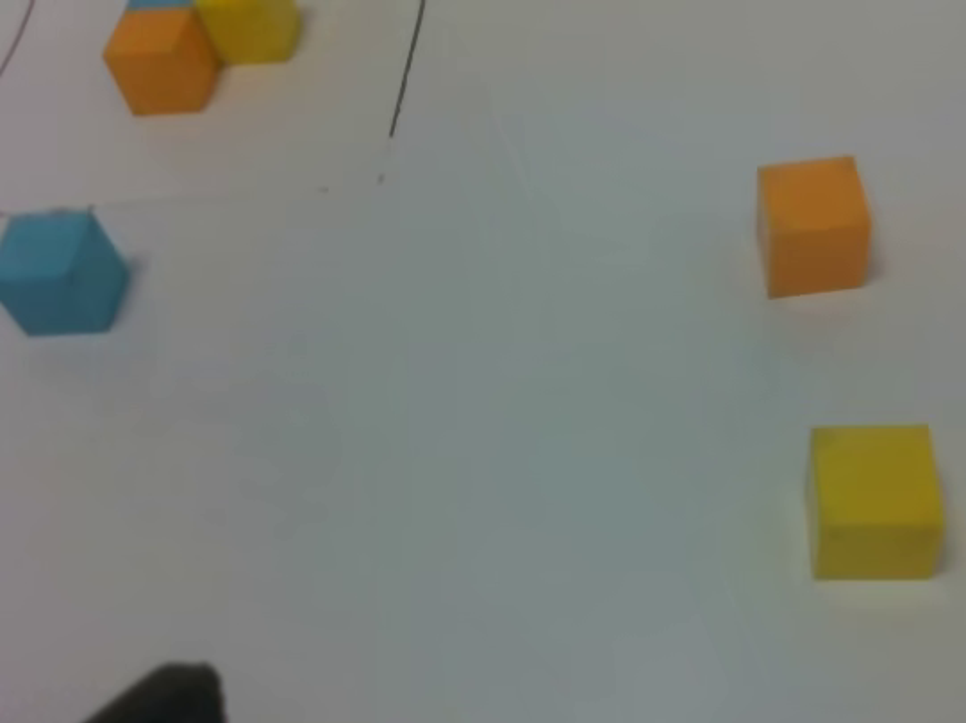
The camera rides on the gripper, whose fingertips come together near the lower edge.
From the wrist camera view, how far is the yellow cube @ (x=875, y=502) from the fingertips in mm? A rough figure will do. Write numbers in words.
=> Two hundred forty millimetres.
Give the straight-line distance between the orange cube @ (x=815, y=225) and the tool tip. Give it in mm. A rough figure will do. Write numbers in words.
=> Three hundred thirty millimetres.
